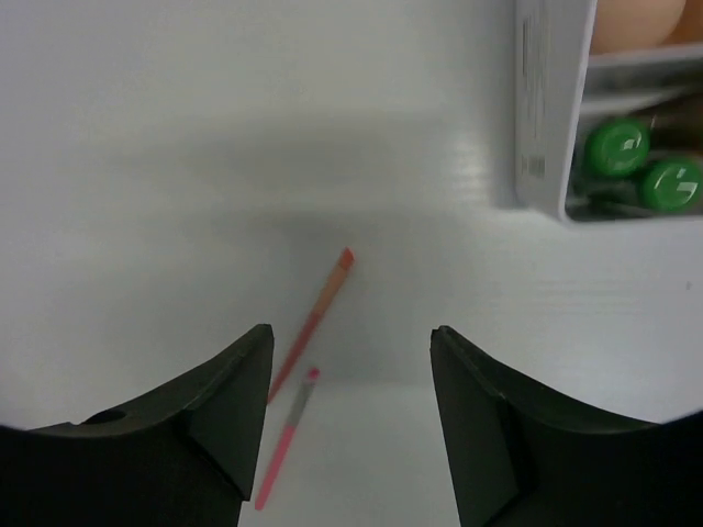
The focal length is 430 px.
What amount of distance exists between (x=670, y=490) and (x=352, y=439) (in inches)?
8.90

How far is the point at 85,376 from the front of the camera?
0.27 meters

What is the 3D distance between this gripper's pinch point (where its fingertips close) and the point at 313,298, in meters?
0.09

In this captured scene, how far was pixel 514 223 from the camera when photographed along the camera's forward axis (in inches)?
8.30

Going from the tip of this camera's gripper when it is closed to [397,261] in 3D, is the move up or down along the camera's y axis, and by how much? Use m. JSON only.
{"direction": "up", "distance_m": 0.025}

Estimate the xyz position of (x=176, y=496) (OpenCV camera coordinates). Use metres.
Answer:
(-0.029, 0.036, 0.067)

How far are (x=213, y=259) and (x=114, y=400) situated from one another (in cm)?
11.8

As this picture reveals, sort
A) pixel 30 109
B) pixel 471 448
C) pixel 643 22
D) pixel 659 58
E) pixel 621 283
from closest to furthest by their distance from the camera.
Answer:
pixel 471 448
pixel 659 58
pixel 643 22
pixel 621 283
pixel 30 109

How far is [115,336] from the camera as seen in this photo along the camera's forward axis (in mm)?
257

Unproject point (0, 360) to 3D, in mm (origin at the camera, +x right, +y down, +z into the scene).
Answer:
(-229, 59, 273)

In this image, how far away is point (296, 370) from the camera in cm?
24.5

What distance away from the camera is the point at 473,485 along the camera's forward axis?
0.10 metres

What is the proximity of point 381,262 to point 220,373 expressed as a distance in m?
0.14

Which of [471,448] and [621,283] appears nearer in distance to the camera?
[471,448]

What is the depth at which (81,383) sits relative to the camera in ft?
0.88

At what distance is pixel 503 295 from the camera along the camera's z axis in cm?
21.9

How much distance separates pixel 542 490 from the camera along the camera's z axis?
61mm

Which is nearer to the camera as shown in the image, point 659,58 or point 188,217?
point 659,58

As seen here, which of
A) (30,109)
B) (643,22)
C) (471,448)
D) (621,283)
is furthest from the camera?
(30,109)

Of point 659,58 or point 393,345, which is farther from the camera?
point 393,345

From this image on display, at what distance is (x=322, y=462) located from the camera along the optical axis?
257mm

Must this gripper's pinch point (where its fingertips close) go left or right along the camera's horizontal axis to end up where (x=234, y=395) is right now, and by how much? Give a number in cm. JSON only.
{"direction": "left", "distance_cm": 2.6}

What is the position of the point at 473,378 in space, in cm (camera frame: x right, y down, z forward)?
(2.5, 2.4, 9.4)

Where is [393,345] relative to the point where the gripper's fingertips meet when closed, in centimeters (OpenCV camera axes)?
(2.1, 2.0, 8.5)

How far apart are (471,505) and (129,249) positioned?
0.22 meters

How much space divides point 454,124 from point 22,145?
0.770 ft

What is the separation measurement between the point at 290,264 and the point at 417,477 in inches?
5.65
